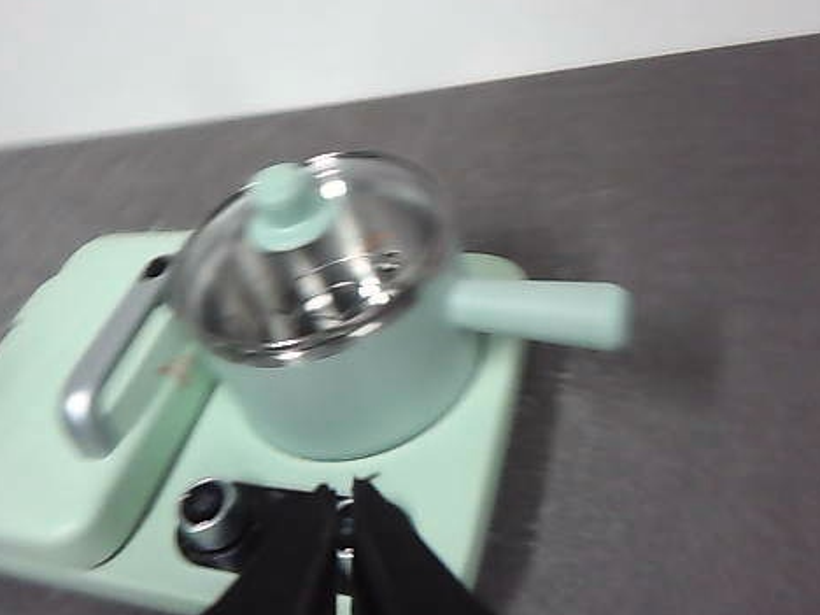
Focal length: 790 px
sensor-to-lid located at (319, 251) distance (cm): 40.7
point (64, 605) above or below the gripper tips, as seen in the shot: below
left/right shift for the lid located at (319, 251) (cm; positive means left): +1.1
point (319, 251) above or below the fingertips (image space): above
